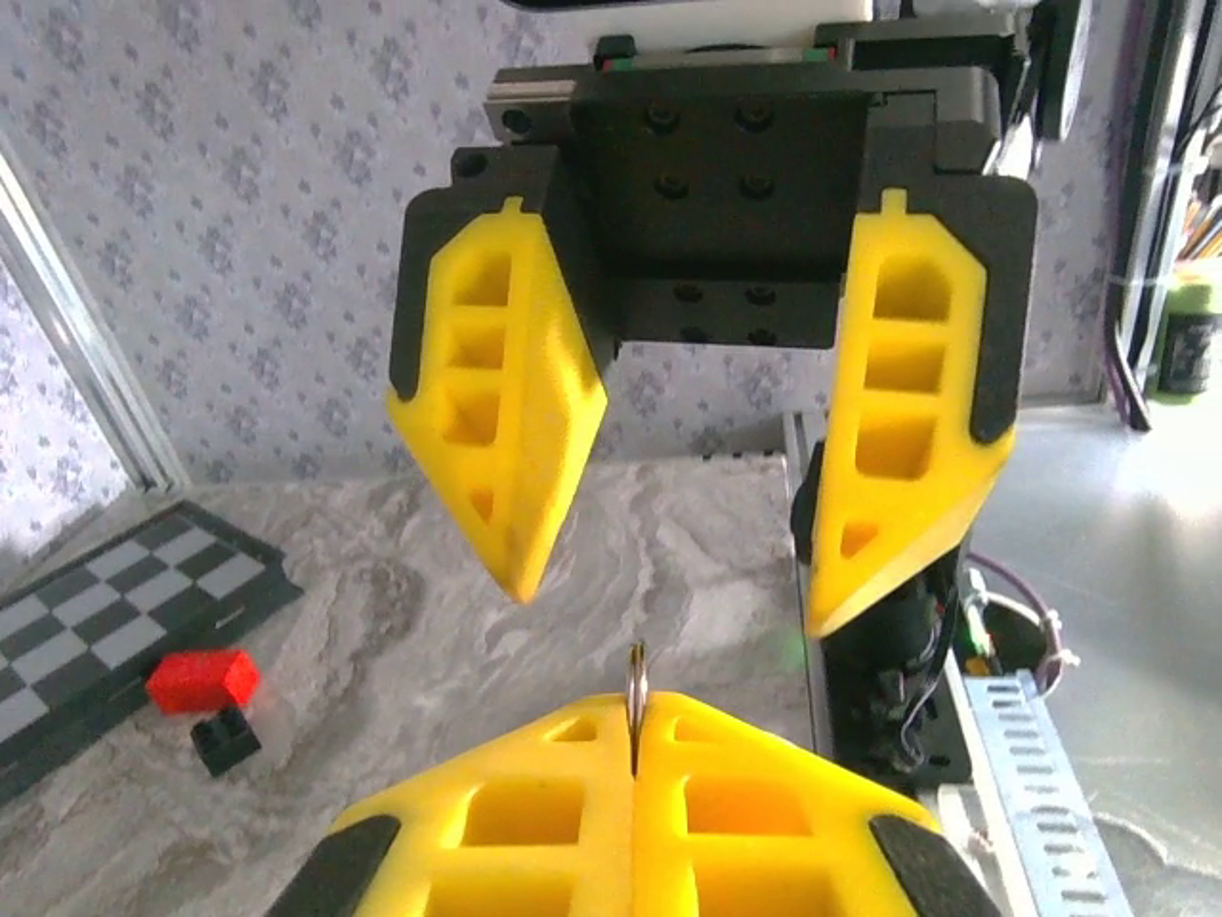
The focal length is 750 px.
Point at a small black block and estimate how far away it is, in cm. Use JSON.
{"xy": [222, 740], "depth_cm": 46.7}
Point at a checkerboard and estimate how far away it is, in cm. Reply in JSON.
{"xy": [184, 581], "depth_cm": 58.3}
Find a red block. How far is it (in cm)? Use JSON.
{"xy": [210, 679], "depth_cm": 50.1}
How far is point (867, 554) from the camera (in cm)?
10.8
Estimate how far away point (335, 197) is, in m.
0.70
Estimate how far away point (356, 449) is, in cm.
85.0
